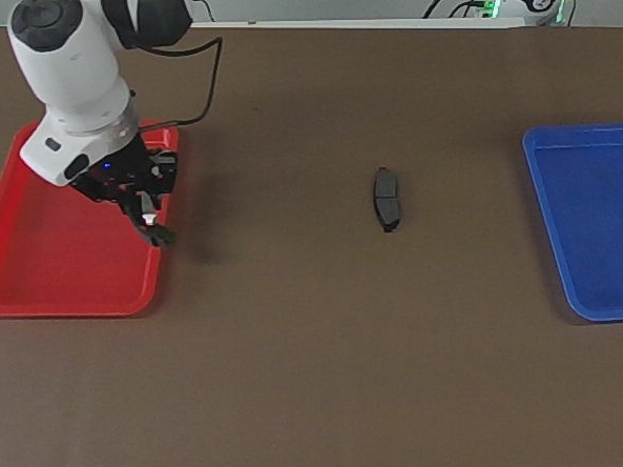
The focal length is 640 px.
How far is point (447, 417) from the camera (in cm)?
83.8
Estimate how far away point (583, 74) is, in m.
1.184
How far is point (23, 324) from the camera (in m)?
0.893
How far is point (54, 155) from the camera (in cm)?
69.3
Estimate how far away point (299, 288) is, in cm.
93.6
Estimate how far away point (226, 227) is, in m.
0.990
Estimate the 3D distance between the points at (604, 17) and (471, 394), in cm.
163.2
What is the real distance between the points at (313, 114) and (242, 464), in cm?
56.1
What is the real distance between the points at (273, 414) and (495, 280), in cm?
36.7
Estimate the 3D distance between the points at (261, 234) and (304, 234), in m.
0.066
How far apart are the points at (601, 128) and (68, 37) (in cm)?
84.7
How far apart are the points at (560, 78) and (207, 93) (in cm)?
63.9
